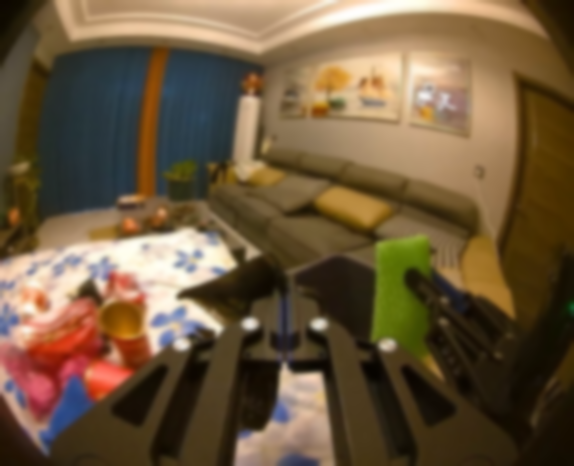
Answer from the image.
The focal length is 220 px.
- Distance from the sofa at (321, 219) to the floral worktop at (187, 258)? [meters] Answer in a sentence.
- distance from the floral worktop at (187, 258) to the sofa at (321, 219) is roughly 1.43 meters
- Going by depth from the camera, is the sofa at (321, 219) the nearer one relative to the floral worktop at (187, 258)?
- no
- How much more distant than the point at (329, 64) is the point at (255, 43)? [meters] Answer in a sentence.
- The offset in depth of the point at (255, 43) relative to the point at (329, 64) is 0.32 meters.
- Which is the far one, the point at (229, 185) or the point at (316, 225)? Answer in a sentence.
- Of the point at (229, 185) and the point at (316, 225), the one with the larger depth is the point at (229, 185).
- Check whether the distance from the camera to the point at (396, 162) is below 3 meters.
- yes
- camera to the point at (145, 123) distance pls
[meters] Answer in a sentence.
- The camera sees the point at (145, 123) at a depth of 2.30 meters.
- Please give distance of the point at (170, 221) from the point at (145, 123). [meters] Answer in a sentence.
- The distance of the point at (170, 221) from the point at (145, 123) is about 2.27 meters.
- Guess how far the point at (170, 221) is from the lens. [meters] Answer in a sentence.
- The point at (170, 221) sits 1.06 meters from the camera.
